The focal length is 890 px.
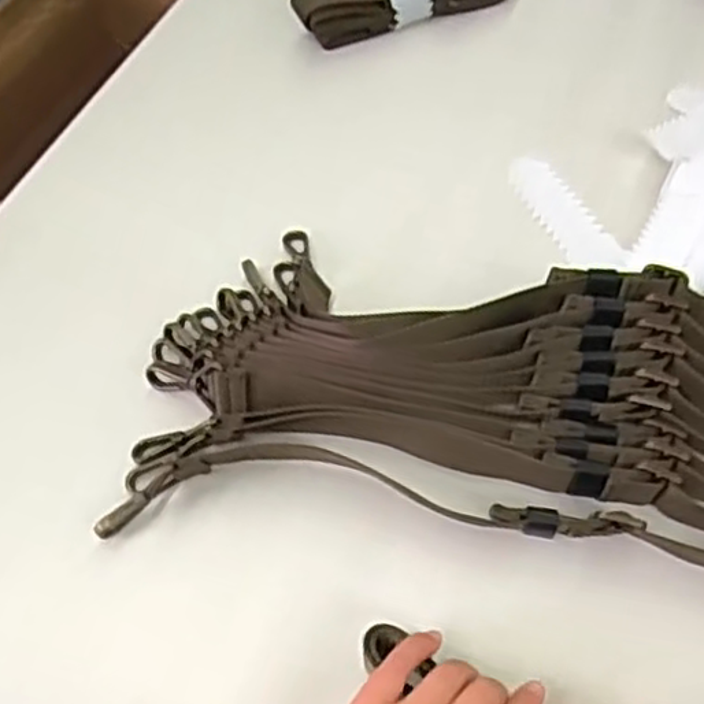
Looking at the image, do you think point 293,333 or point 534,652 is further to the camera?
point 293,333

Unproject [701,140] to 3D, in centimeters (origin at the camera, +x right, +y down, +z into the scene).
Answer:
(27.4, -16.5, 70.1)

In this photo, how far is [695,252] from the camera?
0.641 m

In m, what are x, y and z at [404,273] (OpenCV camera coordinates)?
(0.039, -0.058, 0.659)

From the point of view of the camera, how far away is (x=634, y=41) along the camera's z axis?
2.565 feet

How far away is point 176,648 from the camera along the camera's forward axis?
20.14 inches

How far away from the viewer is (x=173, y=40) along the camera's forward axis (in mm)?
804

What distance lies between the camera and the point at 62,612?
1.715 ft

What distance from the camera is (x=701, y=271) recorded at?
24.65 inches

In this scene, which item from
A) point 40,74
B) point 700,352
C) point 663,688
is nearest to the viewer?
point 663,688

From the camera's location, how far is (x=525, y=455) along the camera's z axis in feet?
1.743

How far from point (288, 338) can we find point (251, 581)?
156mm

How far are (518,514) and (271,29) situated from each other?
0.510m

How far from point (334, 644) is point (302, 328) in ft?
0.661

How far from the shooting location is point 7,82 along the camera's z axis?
107.4 cm

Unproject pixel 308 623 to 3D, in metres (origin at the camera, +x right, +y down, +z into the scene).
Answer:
(-0.026, 0.161, 0.518)

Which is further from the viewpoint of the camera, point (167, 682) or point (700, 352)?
point (700, 352)

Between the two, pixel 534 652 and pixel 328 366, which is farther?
pixel 328 366

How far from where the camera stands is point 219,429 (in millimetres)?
552

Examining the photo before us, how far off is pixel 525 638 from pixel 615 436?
132 millimetres

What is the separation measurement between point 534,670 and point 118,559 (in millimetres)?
256

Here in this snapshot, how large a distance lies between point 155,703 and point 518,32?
24.48 inches

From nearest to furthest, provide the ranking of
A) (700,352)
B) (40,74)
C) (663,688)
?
(663,688)
(700,352)
(40,74)
